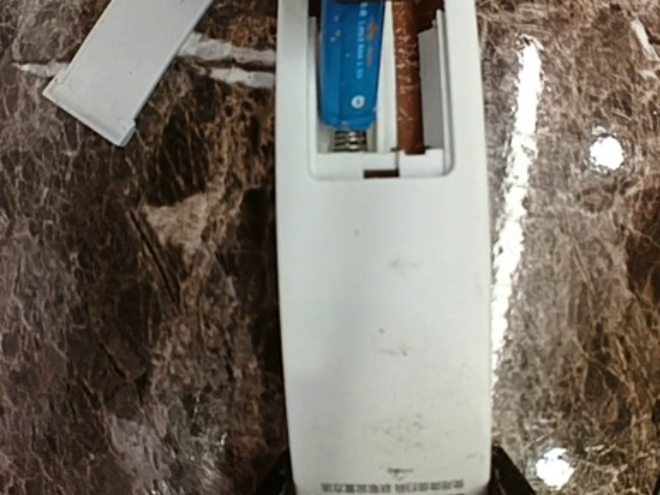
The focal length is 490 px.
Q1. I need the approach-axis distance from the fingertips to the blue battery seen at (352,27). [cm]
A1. around 1.2cm

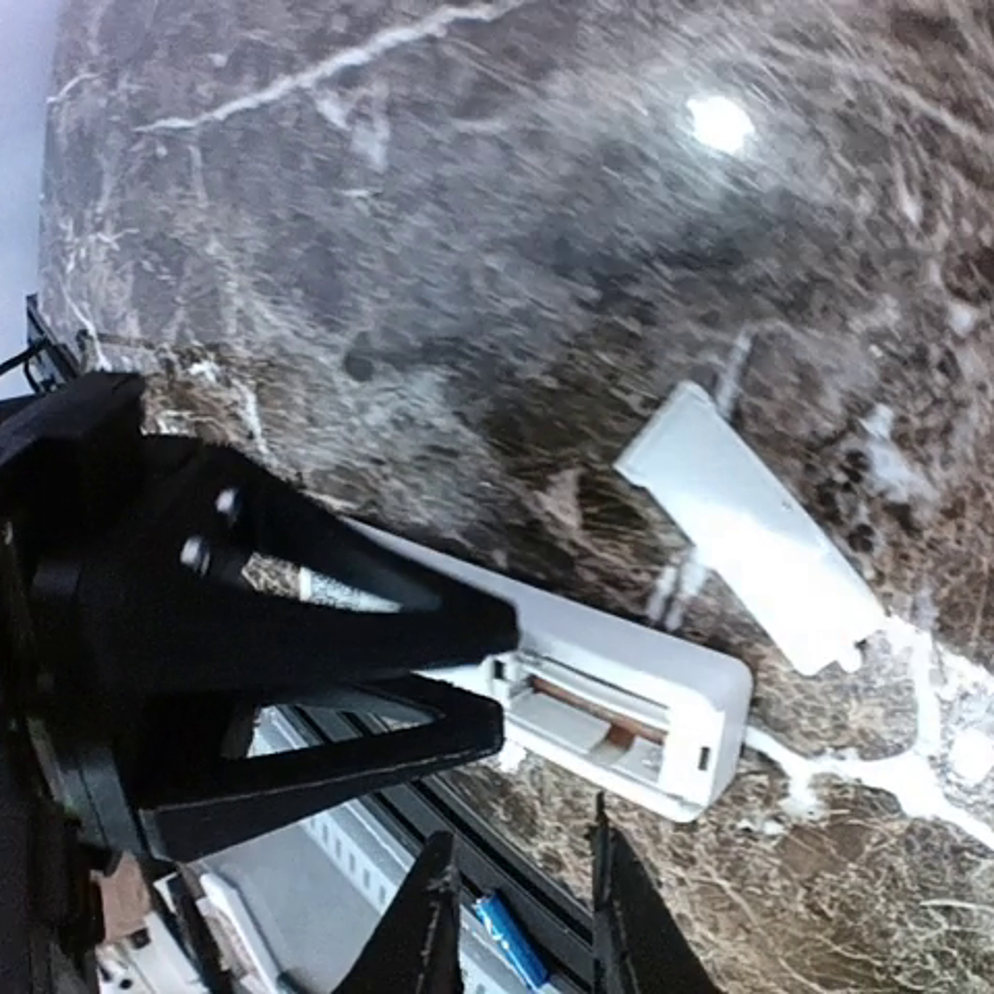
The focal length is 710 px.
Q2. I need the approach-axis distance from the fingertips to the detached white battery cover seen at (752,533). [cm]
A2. around 6.1cm

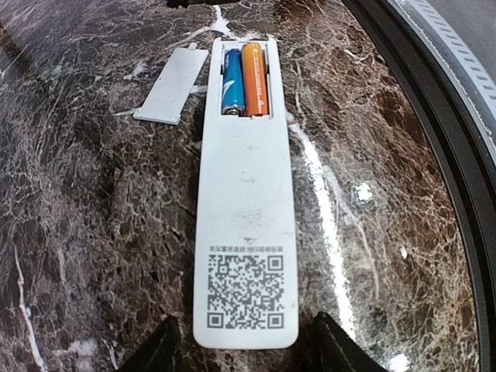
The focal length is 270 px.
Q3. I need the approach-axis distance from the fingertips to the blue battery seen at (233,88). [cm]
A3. around 6.3cm

